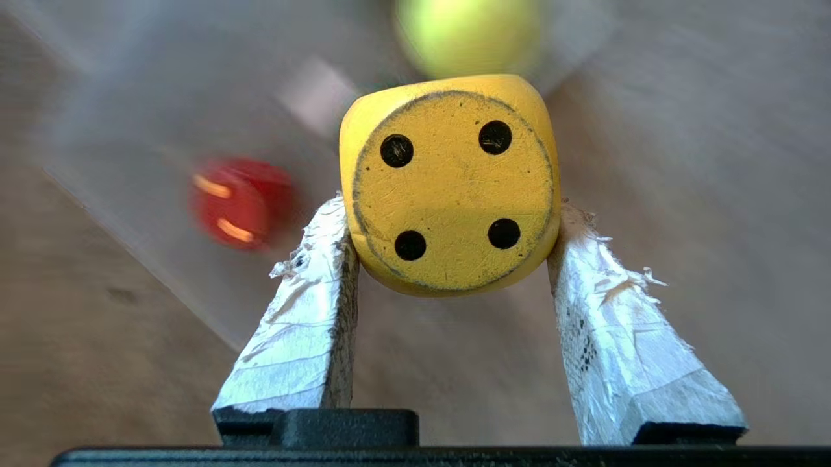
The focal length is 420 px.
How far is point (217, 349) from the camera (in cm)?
36.0
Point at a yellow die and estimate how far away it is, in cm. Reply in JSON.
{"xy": [452, 184], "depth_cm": 10.5}
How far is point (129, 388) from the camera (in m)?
0.390
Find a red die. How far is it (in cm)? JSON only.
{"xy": [239, 201], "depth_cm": 26.7}
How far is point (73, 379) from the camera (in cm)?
40.1
